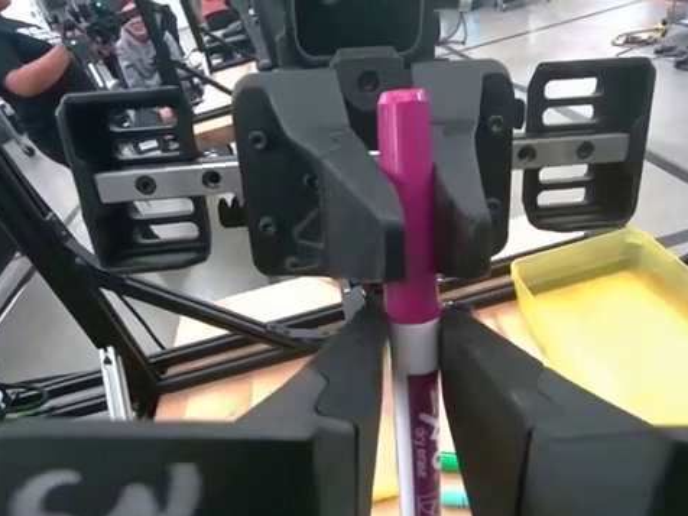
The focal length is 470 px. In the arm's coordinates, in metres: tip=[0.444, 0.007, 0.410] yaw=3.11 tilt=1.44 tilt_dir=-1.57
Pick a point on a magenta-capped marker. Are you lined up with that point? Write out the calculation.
Magenta-capped marker: pixel (403, 114)
Where the gripper would land, going straight down: (407, 337)
Gap right in the picture ~ 0.010 m
Gap up in the picture ~ 0.013 m
Picture right, in the arm's axes = (cos(yaw), sin(yaw)) = (cos(3.11), sin(3.11)) = (-1.000, 0.032)
Picture up, in the arm's axes = (-sin(yaw), cos(yaw)) = (-0.032, -1.000)
Move = gap right * picture right + gap up * picture up = 0.010 * (-1.000, 0.032) + 0.013 * (-0.032, -1.000) = (-0.010, -0.013) m
Goal = tip + move = (0.444, 0.007) + (-0.010, -0.013) = (0.434, -0.006) m
Distance to move = sqrt((-0.010)**2 + (-0.013)**2) = 0.016 m
Lined up (within 0.02 m)? 0.016 < 0.02, so yes
